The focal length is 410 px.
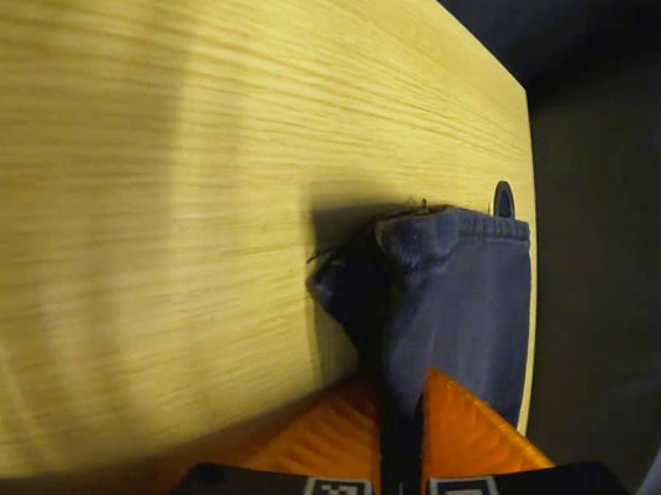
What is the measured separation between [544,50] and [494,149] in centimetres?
18.5

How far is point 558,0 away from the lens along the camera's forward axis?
27.5 cm

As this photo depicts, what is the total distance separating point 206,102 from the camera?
0.285 ft

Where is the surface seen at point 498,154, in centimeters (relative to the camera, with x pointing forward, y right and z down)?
(26.6, 12.2, -7.7)

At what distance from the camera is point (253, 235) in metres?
0.103

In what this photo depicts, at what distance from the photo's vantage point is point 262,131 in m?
0.102

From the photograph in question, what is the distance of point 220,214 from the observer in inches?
3.72

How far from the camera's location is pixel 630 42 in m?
0.244

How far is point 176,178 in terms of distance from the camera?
84 mm

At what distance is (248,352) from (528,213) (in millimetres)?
324

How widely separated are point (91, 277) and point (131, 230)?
0.047ft

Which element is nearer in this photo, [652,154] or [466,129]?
[466,129]

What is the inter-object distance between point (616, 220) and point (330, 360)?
32.3 cm

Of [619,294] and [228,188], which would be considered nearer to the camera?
[228,188]

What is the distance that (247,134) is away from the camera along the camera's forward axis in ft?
0.322

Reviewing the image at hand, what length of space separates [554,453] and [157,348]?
0.509 metres

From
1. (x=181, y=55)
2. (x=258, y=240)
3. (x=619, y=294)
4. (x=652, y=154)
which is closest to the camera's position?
(x=181, y=55)

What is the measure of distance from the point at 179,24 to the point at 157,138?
32 mm

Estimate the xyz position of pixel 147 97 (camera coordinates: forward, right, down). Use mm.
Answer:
(75, -42, -35)

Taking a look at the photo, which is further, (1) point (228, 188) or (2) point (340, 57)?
(2) point (340, 57)

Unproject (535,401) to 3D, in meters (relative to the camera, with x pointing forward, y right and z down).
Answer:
(0.396, 0.232, 0.216)

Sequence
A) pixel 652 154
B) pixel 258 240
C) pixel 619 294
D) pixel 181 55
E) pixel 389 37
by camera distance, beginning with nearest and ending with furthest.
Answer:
pixel 181 55 < pixel 258 240 < pixel 389 37 < pixel 652 154 < pixel 619 294

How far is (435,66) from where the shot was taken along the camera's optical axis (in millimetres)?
180
